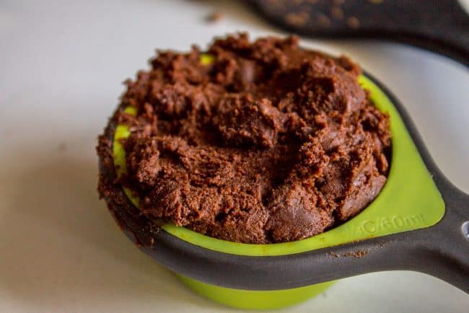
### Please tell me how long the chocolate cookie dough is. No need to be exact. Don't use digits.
Six centimetres.

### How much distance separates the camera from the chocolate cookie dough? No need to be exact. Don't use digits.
Fifteen centimetres.

